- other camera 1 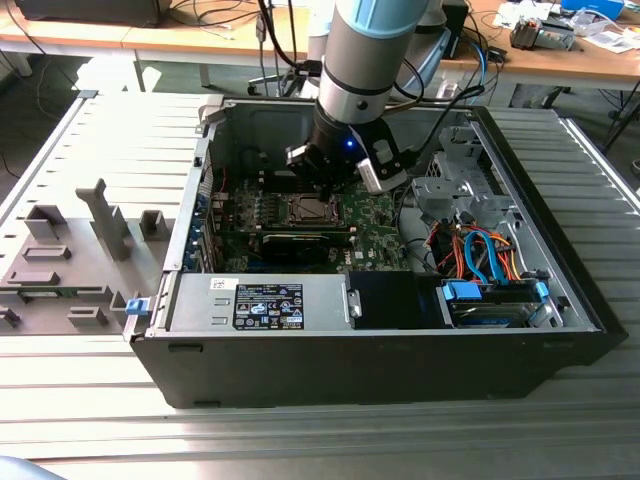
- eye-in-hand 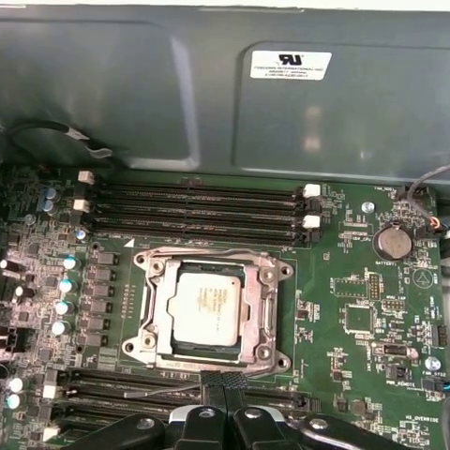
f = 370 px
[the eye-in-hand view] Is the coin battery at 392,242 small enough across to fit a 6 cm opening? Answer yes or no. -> yes
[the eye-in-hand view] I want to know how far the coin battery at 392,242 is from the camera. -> 23.1 cm
